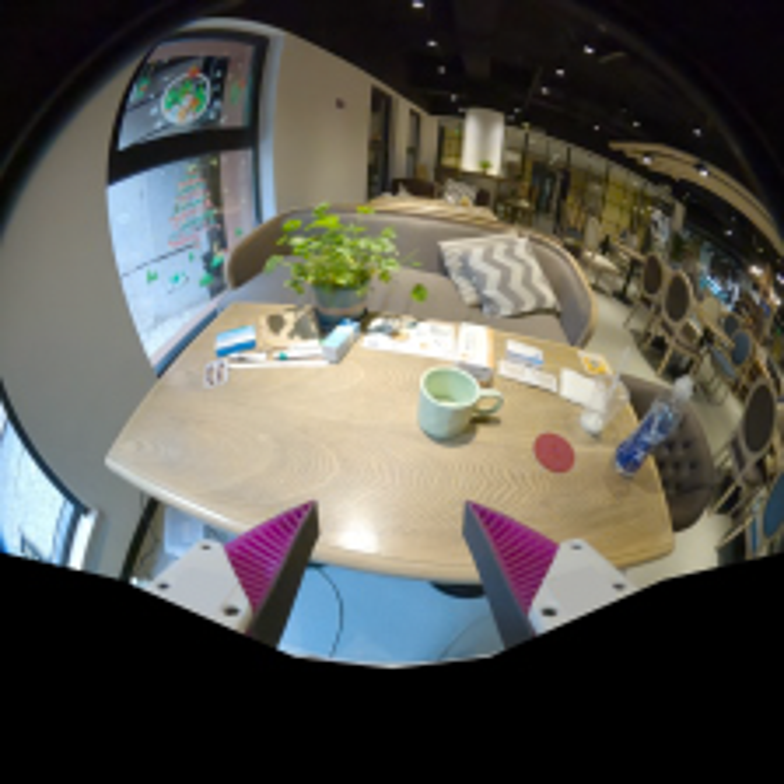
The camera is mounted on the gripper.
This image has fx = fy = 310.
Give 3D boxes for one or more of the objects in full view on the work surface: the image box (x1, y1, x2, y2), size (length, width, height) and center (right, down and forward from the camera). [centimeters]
- light green mug: [420, 368, 504, 441]; [13.7, 11.1, 8.0]; [10.6, 2.6, 51.7] cm

